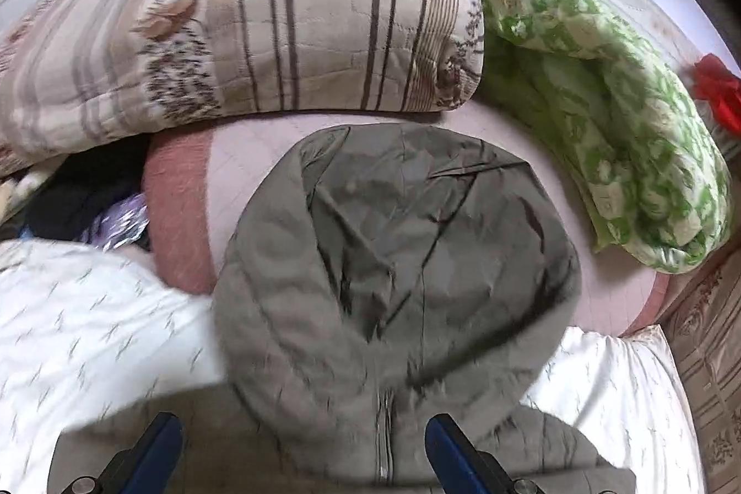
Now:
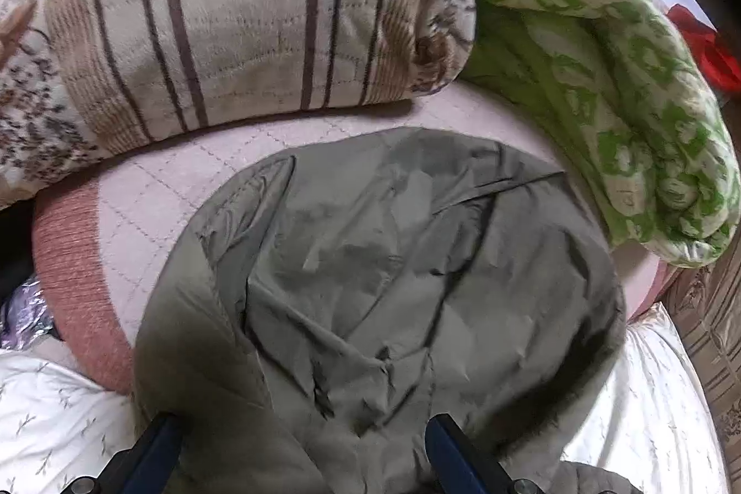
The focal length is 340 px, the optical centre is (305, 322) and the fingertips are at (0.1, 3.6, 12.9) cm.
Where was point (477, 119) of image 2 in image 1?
[490, 132]
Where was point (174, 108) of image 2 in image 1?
[279, 93]
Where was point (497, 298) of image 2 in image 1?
[473, 242]
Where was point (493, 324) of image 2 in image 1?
[470, 259]
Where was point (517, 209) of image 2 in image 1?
[489, 182]
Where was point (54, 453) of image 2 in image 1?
[120, 325]
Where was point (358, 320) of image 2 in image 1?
[376, 233]
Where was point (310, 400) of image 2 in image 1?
[337, 289]
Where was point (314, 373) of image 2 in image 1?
[343, 263]
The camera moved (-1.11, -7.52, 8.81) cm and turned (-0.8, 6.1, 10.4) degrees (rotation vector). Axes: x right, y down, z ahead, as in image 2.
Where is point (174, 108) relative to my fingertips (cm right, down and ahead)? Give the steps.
In image 1: (279, 93)
Lens distortion: too large to triangulate
Estimated depth: about 15.5 cm
Right of the camera: about -7.4 cm
Down from the camera: about -12.1 cm
From the fingertips = (right, down, depth) - fingertips = (-7.4, -12.1, 15.5) - (0.1, 3.6, 12.9) = (-7.5, -15.7, 2.6) cm
Between the fingers? no
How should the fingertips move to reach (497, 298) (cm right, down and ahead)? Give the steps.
In image 1: (473, 242)
Lens distortion: large, but it mostly cancels out here
With the camera's turn undone = (473, 242) rotated by (0.8, -6.1, -10.4) degrees = (414, 216)
Shift in x = 414 - 497 = -83 px
Pixels from centre = 414 - 305 = 109 px
Depth = (focal length * move right - pixels from centre * move ahead) / shift = (340 * (-1.11) - 109 * 8.81) / (-83) = (-377.4 - 960.29) / (-83) = -1337.69 / (-83) = 16.1 cm
Right of the camera: about 10.3 cm
Down from the camera: about -1.3 cm
From the fingertips = (right, down, depth) - fingertips = (10.3, -1.3, 16.1) - (0.1, 3.6, 12.9) = (10.2, -4.9, 3.2) cm
Between the fingers? no
